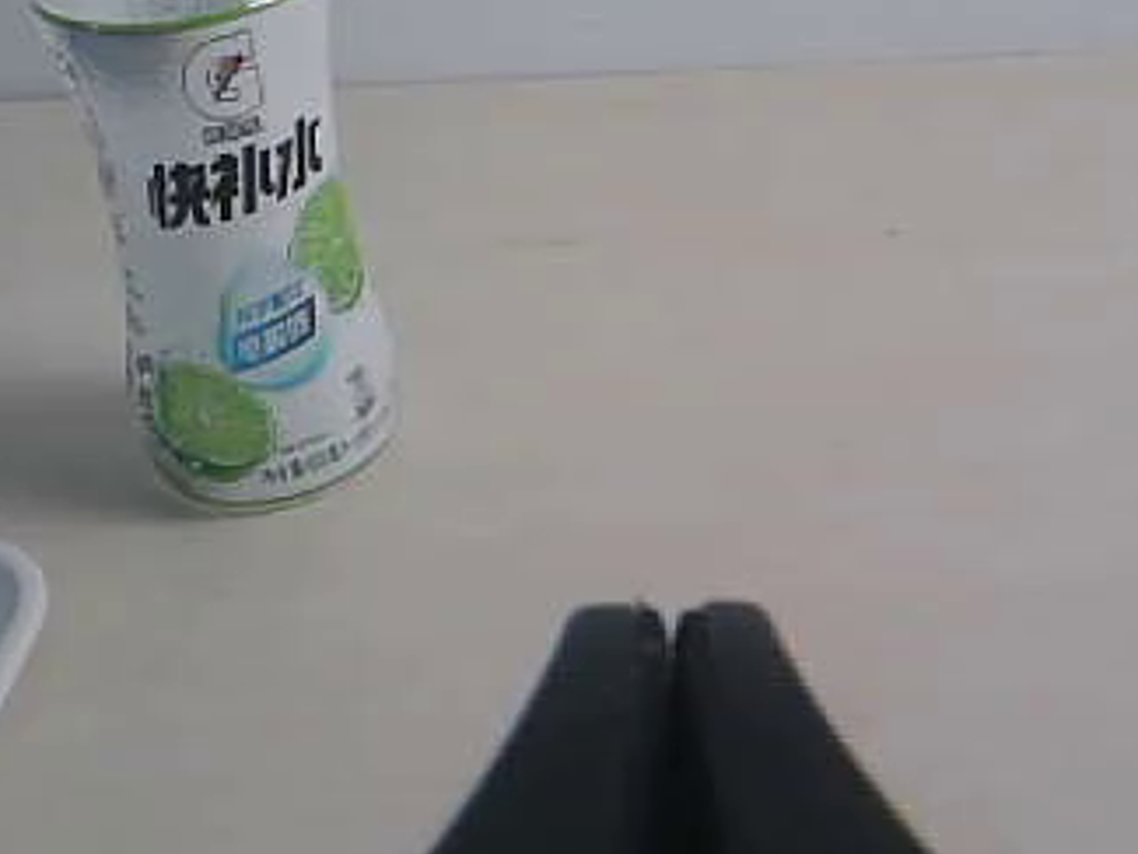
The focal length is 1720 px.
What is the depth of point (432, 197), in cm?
61.0
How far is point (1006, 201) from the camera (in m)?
0.588
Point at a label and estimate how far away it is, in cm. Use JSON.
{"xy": [257, 323], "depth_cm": 43.8}
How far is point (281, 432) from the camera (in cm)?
45.1
